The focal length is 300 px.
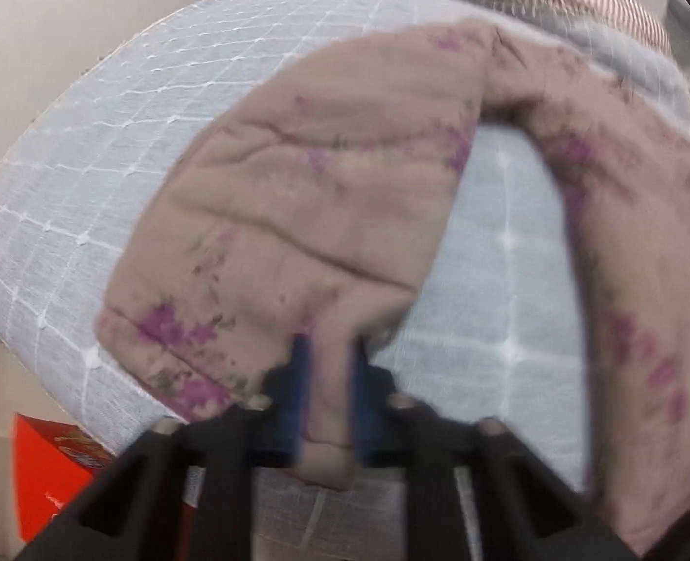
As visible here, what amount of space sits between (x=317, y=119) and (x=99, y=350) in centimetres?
17.7

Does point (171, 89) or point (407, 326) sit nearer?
point (407, 326)

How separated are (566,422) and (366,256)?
0.442 feet

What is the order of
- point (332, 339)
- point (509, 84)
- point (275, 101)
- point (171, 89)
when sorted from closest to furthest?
point (332, 339) < point (275, 101) < point (509, 84) < point (171, 89)

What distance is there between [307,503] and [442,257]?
13.4 cm

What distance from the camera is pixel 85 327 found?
0.129 m

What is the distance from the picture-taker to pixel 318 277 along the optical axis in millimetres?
121

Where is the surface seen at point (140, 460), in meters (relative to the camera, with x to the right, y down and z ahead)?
(-0.052, 0.047, 0.054)

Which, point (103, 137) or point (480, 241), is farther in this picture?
point (103, 137)

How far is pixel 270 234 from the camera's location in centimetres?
12.7

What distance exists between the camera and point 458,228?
0.511 feet

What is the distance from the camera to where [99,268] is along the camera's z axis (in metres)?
0.145

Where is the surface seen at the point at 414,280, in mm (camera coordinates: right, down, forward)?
(29, 0, 124)

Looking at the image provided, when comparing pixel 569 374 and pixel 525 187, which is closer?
pixel 569 374

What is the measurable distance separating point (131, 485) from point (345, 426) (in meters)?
0.073

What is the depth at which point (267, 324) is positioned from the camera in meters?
0.115

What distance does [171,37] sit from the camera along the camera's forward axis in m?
0.353

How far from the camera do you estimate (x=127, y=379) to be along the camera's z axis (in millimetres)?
121

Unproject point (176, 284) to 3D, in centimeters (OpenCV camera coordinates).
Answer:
(-7.5, 0.2, 11.9)

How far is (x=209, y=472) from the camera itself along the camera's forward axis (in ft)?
0.174

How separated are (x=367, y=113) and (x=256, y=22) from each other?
41.1 cm

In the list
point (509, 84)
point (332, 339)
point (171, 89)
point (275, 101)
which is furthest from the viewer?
point (171, 89)

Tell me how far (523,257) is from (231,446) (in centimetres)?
16.4
